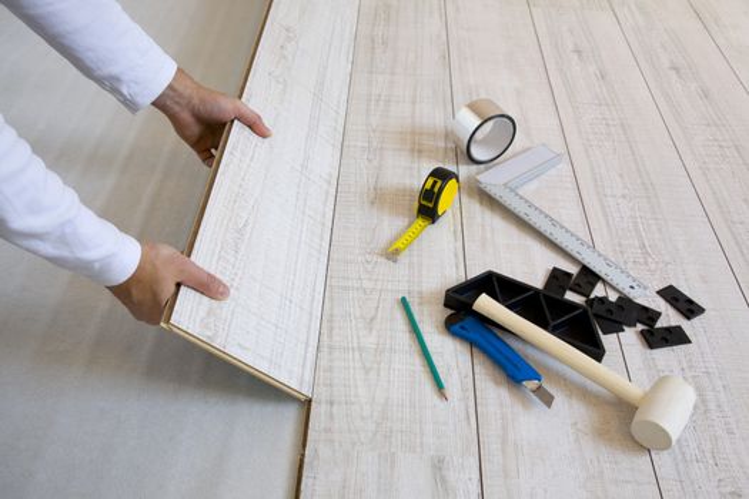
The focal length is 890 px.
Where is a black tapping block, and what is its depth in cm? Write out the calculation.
Position in the image: (532, 310)
Edges: (461, 283), (599, 337)
Size in pixels = √((599 − 461)² + (337 − 283)²) = 148 px
Physical size ≈ 19.0 cm
Depth = focal length × physical size / size in pixels = 890 × 19.0 / 148 = 114.3 cm
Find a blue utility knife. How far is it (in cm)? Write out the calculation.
Position in the image: (498, 352)
Edges: (451, 314), (552, 399)
Size in pixels = √((552 − 451)² + (399 − 314)²) = 132 px
Physical size ≈ 16.5 cm
Depth = focal length × physical size / size in pixels = 890 × 16.5 / 132 = 111.2 cm
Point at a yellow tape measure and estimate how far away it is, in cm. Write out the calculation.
Position in the image: (428, 207)
Edges: (394, 260), (451, 171)
Size in pixels = √((451 − 394)² + (260 − 171)²) = 106 px
Physical size ≈ 14.5 cm
Depth = focal length × physical size / size in pixels = 890 × 14.5 / 106 = 121.7 cm
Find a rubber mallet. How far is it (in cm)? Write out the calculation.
Position in the image: (651, 402)
Edges: (477, 300), (685, 425)
Size in pixels = √((685 − 477)² + (425 − 300)²) = 243 px
Physical size ≈ 28.4 cm
Depth = focal length × physical size / size in pixels = 890 × 28.4 / 243 = 104.0 cm
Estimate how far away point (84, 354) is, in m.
1.14
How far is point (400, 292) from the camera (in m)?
1.18
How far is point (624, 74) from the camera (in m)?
1.54
